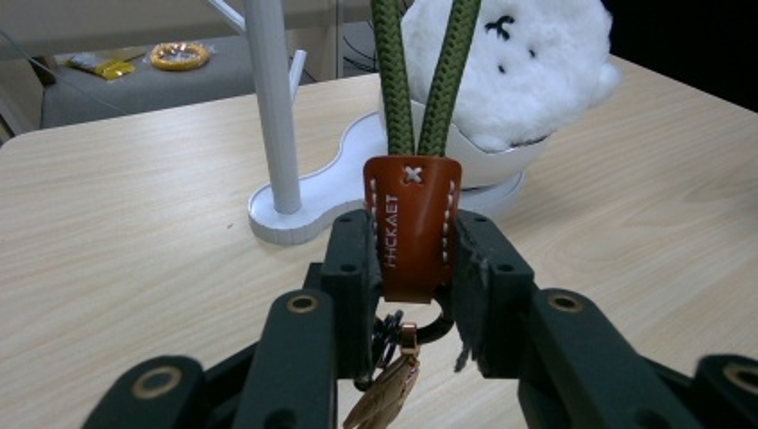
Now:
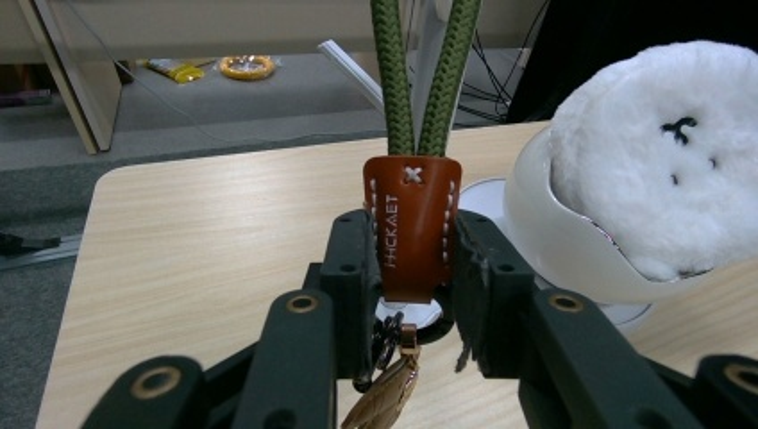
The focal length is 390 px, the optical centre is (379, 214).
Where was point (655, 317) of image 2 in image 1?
[521, 200]
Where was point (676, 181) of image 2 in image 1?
[502, 70]
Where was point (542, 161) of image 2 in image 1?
hidden
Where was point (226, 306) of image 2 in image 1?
[135, 230]
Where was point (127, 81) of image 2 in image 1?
[50, 82]
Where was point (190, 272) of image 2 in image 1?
[100, 208]
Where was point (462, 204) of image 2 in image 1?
[356, 131]
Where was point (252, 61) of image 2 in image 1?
[184, 51]
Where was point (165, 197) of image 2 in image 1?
[73, 152]
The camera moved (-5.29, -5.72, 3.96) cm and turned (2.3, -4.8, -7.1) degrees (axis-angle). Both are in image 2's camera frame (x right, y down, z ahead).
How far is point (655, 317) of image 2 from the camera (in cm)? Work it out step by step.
In image 1: (521, 200)
Lens distortion: small
Without the rotation = (521, 200) rotated by (-2.3, 4.8, 7.1) degrees = (559, 236)
Shift in x = 559 - 655 = -96 px
Pixels from centre = 559 - 379 = 180 px
Depth = (focal length × move right - pixels from centre × move ahead) / shift = (390 × (-5.29) - 180 × 3.96) / (-96) = (-2063.1 - 712.8) / (-96) = -2775.9 / (-96) = 28.9 cm
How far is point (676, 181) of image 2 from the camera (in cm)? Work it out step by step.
In image 1: (502, 70)
Lens distortion: small
Without the rotation = (502, 70) rotated by (-2.3, 4.8, 7.1) degrees = (553, 102)
Shift in x = 553 - 676 = -123 px
Pixels from centre = 553 - 379 = 174 px
Depth = (focal length × move right - pixels from centre × move ahead) / shift = (390 × (-5.29) - 174 × 3.96) / (-123) = (-2063.1 - 689.04) / (-123) = -2752.14 / (-123) = 22.4 cm
